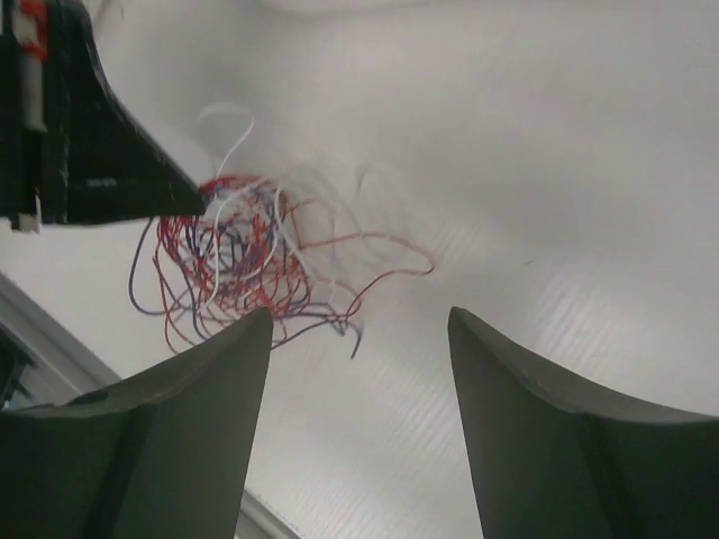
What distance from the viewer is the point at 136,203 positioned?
0.777 ft

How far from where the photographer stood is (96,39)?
1.237 feet

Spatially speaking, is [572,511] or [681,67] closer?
[572,511]

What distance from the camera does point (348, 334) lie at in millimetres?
312

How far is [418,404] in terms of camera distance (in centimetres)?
29.7

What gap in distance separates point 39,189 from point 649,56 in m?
0.33

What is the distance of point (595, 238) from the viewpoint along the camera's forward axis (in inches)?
10.27

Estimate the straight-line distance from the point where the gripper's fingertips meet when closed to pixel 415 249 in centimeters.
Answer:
15.5

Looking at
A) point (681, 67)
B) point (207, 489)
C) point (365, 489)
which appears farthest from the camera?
point (365, 489)

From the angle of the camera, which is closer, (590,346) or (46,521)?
(46,521)

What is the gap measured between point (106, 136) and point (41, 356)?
30.4cm

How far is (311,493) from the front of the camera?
0.33m

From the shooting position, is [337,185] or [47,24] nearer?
[47,24]

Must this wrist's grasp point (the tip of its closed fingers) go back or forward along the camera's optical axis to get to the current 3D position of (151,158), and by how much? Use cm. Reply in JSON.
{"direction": "forward", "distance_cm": 8.0}

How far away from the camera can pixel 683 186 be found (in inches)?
9.70

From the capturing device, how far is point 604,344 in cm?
26.1

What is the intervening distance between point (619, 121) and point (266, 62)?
0.798 feet

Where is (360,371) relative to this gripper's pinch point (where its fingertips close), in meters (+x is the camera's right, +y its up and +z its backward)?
(0.001, -0.050, -0.160)

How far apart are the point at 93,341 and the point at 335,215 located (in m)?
0.25

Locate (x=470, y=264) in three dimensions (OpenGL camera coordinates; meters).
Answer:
(0.071, 0.007, -0.284)

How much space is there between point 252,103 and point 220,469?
294 millimetres

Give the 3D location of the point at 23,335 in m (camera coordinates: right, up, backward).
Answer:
(-0.323, -0.057, -0.415)

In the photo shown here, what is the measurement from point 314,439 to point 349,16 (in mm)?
305

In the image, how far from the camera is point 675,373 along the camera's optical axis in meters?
0.25

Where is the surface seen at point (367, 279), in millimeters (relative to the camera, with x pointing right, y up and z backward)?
(5, -3, -306)

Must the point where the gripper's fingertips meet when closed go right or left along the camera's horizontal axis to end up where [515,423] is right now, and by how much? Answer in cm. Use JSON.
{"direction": "right", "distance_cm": 3.2}

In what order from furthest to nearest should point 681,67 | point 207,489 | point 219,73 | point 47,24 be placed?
point 219,73, point 681,67, point 47,24, point 207,489
